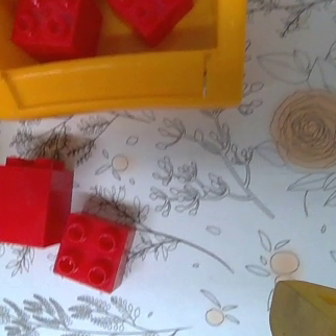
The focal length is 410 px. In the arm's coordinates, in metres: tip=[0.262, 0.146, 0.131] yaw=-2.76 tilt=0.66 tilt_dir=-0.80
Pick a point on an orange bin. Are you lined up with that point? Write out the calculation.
Orange bin: at (105, 90)
Where the gripper would land if lowered vertically: (178, 252)
Offset right in the image ≈ -0.025 m
Offset up in the image ≈ 0.076 m
Image right, in the arm's axes = (cos(yaw), sin(yaw)) = (cos(-2.76), sin(-2.76)) = (-0.928, -0.372)
Image up, in the arm's axes = (-sin(yaw), cos(yaw)) = (0.372, -0.928)
Move = offset right · image right + offset up · image up = -0.025 · (-0.928, -0.372) + 0.076 · (0.372, -0.928) = (0.051, -0.061) m
Goal = tip + move = (0.262, 0.146) + (0.051, -0.061) = (0.313, 0.085) m
Length of the move = √(0.051² + (-0.061)²) = 0.080 m
Lined up (within 0.02 m)? 0.080 ≥ 0.02, so no
